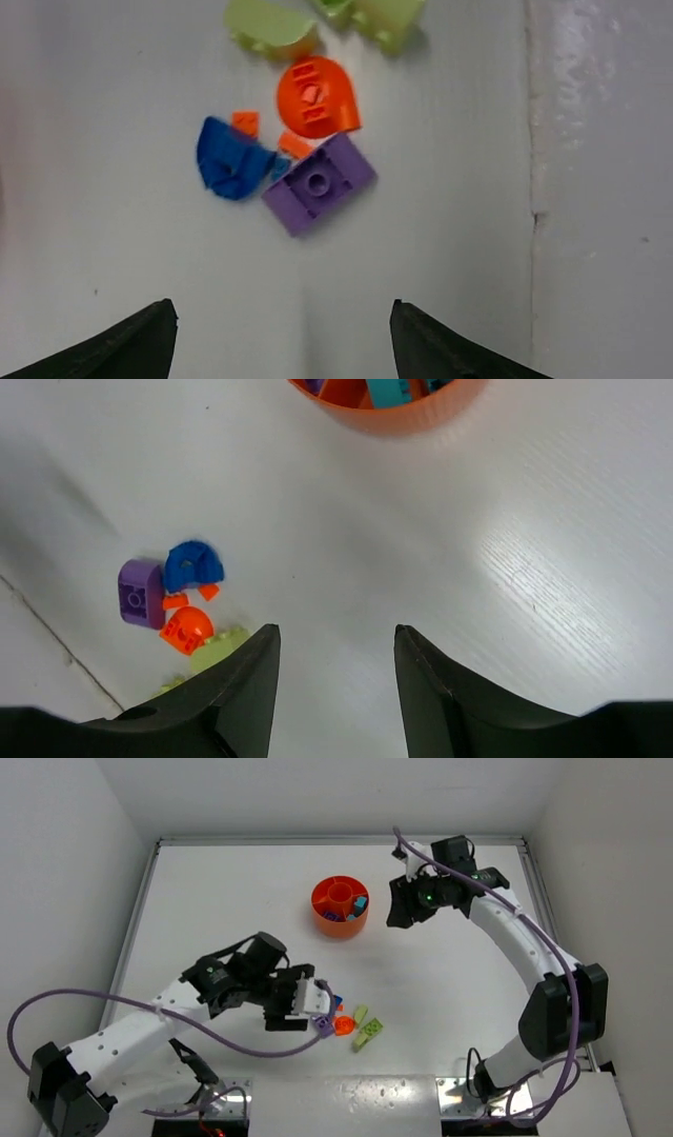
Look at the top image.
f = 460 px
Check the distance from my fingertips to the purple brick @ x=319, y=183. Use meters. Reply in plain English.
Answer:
Straight-line range from the fingertips to the purple brick @ x=319, y=183: 0.126 m.
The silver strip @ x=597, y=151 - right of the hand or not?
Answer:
Yes.
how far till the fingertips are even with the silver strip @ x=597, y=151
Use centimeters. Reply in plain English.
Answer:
Ignoring sideways offset, the silver strip @ x=597, y=151 is ahead of the fingertips along the tool axis by 11.8 cm.
